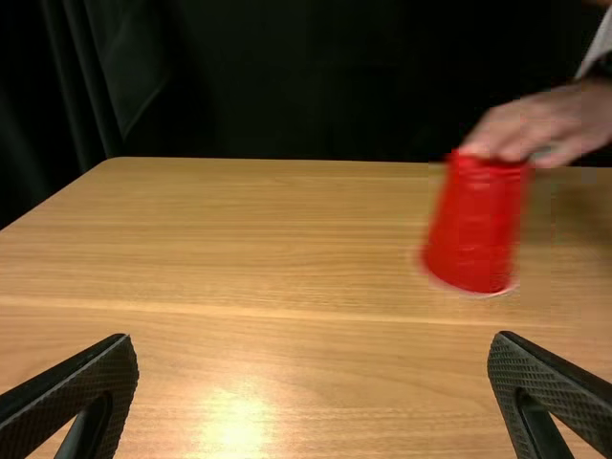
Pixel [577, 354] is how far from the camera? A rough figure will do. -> Maybe 0.28 metres.
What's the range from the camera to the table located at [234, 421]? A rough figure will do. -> It's roughly 0.24 metres from the lens.
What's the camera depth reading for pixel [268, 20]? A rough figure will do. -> About 0.57 metres from the camera.
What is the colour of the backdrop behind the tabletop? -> Black or very dark
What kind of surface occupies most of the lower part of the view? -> It is a light brown wooden tabletop.
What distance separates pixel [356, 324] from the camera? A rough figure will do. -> 0.31 metres or so.
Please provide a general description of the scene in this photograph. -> A person's hand reaches in from the right and holds an upside-down red cup at or just above a wooden tabletop. The rest of the tabletop is largely empty, and a dark backdrop lies behind it. Two dark gripper fingers are visible at the lower left and lower right edges of the image.
